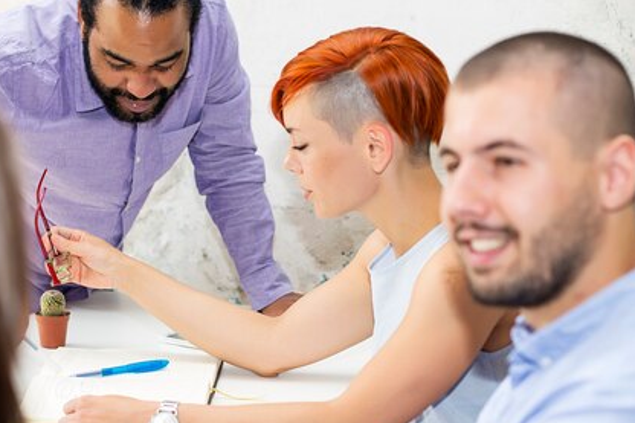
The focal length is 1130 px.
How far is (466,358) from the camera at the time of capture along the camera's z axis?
1.68 m

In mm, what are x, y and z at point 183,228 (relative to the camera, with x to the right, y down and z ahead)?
(-354, 44, 2995)

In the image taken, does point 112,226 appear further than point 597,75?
Yes

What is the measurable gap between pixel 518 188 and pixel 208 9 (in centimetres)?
139

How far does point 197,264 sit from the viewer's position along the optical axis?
3.00m

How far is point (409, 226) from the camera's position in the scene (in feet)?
6.25

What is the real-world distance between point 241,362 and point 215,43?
2.52 feet

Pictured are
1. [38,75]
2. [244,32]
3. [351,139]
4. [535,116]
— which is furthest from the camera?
[244,32]

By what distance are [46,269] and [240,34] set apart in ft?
2.75

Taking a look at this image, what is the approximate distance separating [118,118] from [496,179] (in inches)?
50.6

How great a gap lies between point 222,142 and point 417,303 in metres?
1.02

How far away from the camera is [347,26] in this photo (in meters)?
2.78

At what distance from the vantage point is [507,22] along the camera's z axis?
268cm

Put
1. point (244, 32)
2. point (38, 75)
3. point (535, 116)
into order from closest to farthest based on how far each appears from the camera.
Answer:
point (535, 116)
point (38, 75)
point (244, 32)

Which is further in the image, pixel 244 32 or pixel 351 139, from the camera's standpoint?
pixel 244 32

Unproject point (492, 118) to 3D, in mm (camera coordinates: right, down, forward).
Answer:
(195, -104, 1259)

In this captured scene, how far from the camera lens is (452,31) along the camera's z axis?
271 centimetres

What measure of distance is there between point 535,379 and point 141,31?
1171mm

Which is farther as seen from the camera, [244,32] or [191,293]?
[244,32]

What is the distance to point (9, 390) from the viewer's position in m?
0.73

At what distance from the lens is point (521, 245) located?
123 cm

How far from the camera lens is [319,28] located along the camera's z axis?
2.79 m

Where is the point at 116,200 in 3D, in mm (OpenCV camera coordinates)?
(-449, -24, 2523)
